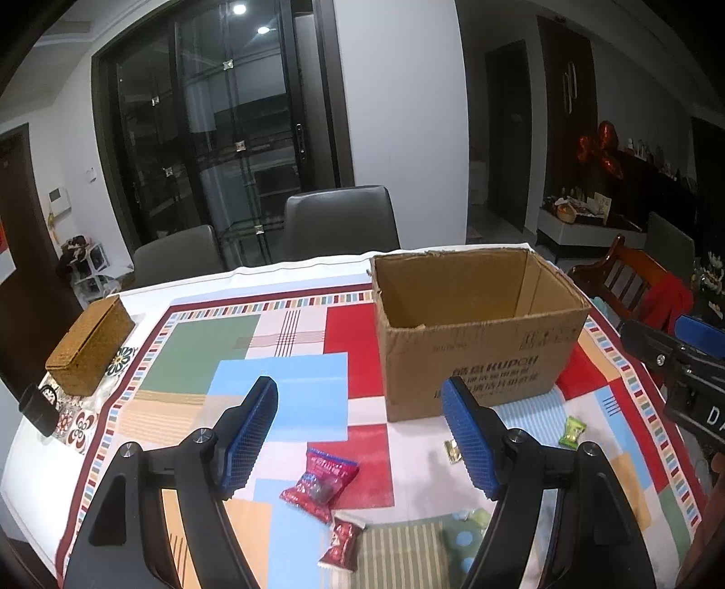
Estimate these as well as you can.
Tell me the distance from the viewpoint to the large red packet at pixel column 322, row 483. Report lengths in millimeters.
246 mm
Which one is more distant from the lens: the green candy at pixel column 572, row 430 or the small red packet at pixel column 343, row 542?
the green candy
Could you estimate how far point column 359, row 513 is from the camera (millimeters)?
235 mm
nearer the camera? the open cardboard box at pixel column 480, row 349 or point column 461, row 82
the open cardboard box at pixel column 480, row 349
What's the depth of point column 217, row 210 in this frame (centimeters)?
145.5 cm
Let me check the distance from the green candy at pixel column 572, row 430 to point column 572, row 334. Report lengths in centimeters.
13.0 cm
